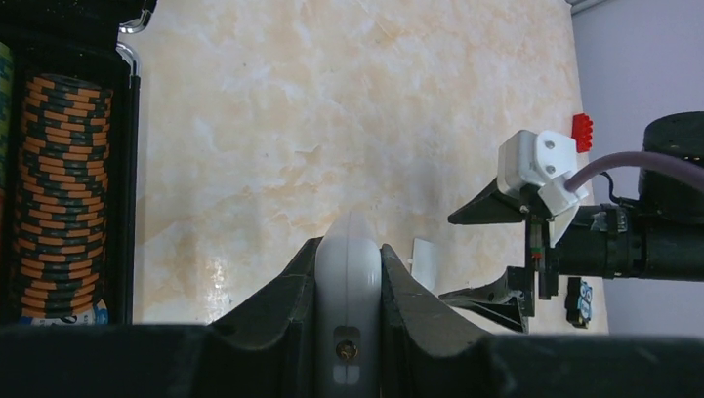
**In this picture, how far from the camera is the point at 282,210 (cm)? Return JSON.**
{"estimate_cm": 33.4}

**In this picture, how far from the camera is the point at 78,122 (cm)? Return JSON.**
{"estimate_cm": 20.9}

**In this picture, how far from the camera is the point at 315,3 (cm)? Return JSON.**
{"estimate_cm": 38.5}

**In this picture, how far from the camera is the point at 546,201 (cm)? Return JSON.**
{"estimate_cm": 26.8}

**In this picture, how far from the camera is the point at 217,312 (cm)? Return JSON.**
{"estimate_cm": 28.8}

